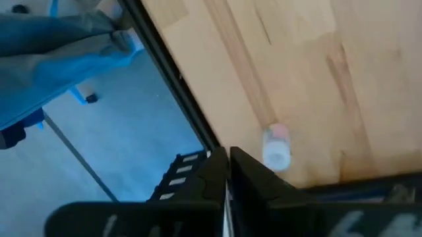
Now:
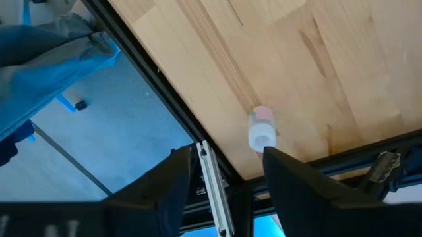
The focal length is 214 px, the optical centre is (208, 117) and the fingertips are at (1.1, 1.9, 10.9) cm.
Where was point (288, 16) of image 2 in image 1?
[317, 40]
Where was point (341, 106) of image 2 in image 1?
[358, 134]
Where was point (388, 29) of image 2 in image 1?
[414, 64]
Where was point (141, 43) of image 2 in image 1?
[167, 48]
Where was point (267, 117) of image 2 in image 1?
[282, 136]
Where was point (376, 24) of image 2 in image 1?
[404, 57]
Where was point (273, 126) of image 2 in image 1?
[288, 145]
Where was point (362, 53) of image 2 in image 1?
[385, 84]
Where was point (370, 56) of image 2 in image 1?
[394, 88]
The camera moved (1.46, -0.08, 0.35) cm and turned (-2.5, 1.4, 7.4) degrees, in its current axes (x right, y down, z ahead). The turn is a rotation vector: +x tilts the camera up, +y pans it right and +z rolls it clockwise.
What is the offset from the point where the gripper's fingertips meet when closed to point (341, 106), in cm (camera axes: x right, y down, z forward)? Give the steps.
Same point in image 1: (358, 134)
Lens distortion: small
Without the rotation = (358, 134) rotated by (2.5, -1.4, -7.4) degrees = (351, 106)
Disparity in x = 351 - 341 = 10 px
Pixels from centre = 351 - 208 = 143 px
Depth = (focal length * move right - pixels from centre * move ahead) / disparity = (214 * 1.46 - 143 * 0.35) / 10 = (312.44 - 50.05) / 10 = 262.39 / 10 = 26.2 cm
Right of the camera ~ 16.5 cm
Down from the camera ~ -1.4 cm
From the fingertips = (right, down, depth) - fingertips = (16.5, -1.4, 26.2) - (1.1, 1.9, 10.9) = (15.4, -3.3, 15.3) cm
Would the fingertips close on that exact spot? no
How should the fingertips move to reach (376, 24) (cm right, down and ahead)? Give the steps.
Same point in image 1: (404, 57)
Lens distortion: small
Without the rotation = (404, 57) rotated by (2.5, -1.4, -7.4) degrees = (388, 24)
Disparity in x = 388 - 376 = 12 px
Pixels from centre = 388 - 208 = 180 px
Depth = (focal length * move right - pixels from centre * move ahead) / disparity = (214 * 1.46 - 180 * 0.35) / 12 = (312.44 - 63) / 12 = 249.44 / 12 = 20.8 cm
Right of the camera ~ 16.6 cm
Down from the camera ~ -9.2 cm
From the fingertips = (right, down, depth) - fingertips = (16.6, -9.2, 20.8) - (1.1, 1.9, 10.9) = (15.5, -11.1, 9.9) cm
Would the fingertips close on that exact spot? no
